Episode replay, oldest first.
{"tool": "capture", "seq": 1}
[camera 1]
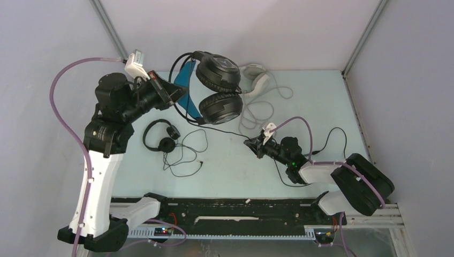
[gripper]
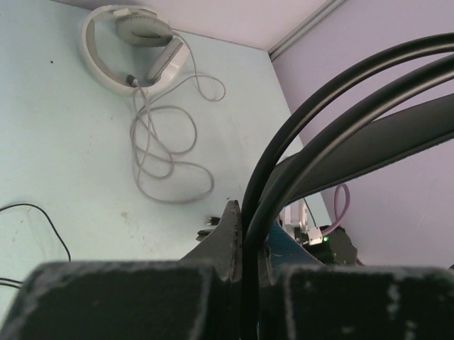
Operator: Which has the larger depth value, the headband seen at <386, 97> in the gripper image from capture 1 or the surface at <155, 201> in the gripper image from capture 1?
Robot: surface at <155, 201> in the gripper image from capture 1
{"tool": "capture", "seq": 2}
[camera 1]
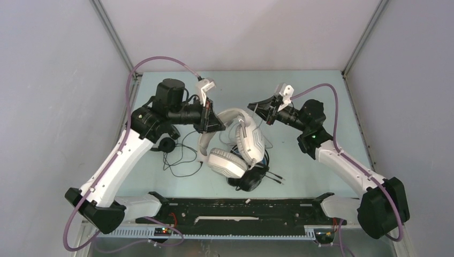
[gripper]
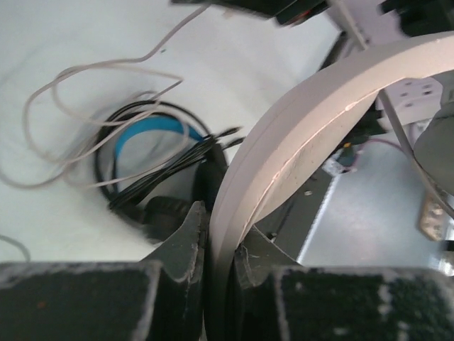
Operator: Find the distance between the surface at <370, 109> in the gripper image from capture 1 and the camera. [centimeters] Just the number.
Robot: 7.8
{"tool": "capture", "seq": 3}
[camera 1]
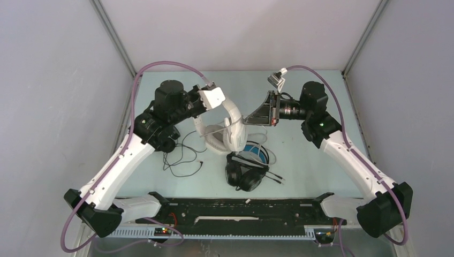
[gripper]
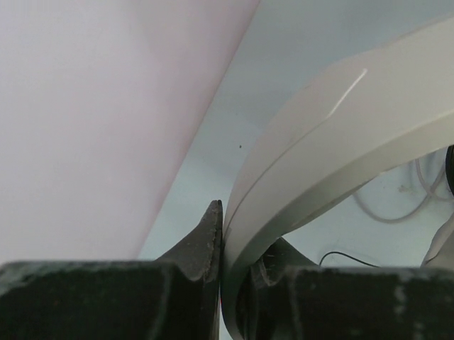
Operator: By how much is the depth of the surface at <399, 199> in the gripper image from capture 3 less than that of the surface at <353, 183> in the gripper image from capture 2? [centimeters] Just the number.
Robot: 24.4
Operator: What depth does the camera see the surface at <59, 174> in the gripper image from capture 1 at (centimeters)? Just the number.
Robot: 51.7
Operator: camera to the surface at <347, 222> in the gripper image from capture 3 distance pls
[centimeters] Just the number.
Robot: 43.9
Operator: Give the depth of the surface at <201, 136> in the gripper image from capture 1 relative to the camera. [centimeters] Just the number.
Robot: 72.6
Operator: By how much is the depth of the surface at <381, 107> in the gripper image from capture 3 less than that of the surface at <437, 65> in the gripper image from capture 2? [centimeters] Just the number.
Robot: 2.2
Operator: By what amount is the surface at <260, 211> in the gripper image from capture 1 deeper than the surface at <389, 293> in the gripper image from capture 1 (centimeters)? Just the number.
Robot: 6.1
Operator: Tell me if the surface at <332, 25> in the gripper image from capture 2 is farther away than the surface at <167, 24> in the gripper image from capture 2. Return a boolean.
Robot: True
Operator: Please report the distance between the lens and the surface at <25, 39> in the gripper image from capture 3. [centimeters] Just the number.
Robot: 44.3
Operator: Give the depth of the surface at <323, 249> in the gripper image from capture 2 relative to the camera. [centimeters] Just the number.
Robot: 58.0
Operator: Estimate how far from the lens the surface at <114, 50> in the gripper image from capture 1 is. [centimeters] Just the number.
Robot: 66.2
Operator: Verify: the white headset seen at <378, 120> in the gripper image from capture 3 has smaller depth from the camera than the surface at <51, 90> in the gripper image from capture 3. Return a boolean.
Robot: True
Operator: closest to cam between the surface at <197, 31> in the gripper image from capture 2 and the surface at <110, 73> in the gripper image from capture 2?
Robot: surface at <110, 73> in the gripper image from capture 2
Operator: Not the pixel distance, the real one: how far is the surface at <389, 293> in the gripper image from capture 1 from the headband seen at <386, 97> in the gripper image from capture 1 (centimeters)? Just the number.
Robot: 6.1
